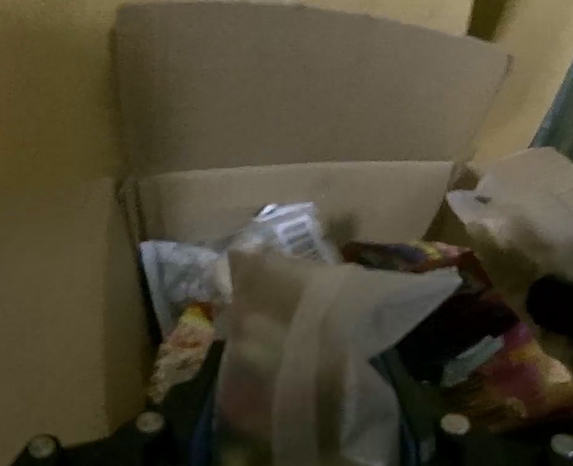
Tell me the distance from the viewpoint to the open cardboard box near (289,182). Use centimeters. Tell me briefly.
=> Roughly 25.7 cm.
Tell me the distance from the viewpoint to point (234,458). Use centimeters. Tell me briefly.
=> Roughly 7.8 cm.
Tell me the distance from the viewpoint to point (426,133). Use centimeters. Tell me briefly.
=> Roughly 26.1 cm.
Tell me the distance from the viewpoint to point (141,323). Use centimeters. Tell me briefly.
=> Roughly 19.9 cm.
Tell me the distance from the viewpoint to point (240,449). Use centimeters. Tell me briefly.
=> Roughly 7.8 cm.
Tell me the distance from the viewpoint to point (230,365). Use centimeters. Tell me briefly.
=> Roughly 9.4 cm.
